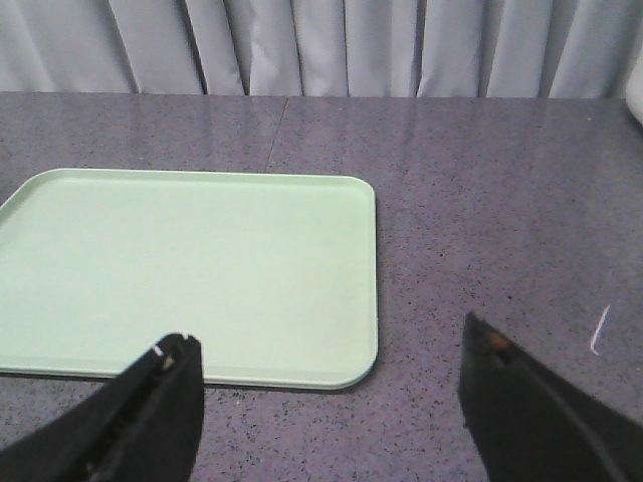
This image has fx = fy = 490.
The depth at point (326, 435) is 316 millimetres.
distance from point (19, 356) to point (78, 152) is roughly 317 millimetres
Of point (19, 356) and point (316, 456), nearest the camera position is point (316, 456).
The distance between the lens and point (359, 203) is 512 millimetres.
The camera sees point (563, 209) at a depth of 500 millimetres.
Point (78, 152) sits 610 millimetres from the camera.
